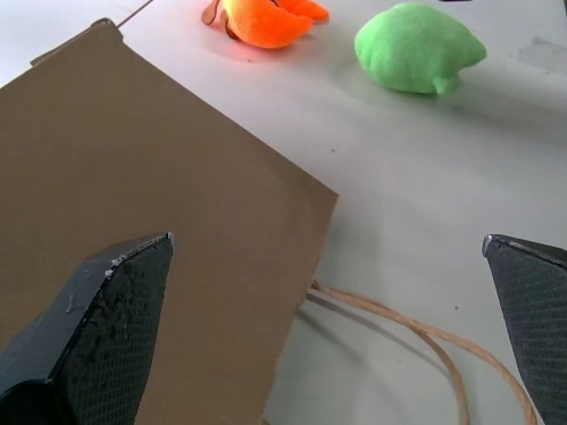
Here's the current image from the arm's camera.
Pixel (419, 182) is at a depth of 29.2 centimeters.
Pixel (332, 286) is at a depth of 23.1 centimeters.
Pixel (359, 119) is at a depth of 32.7 centimeters.
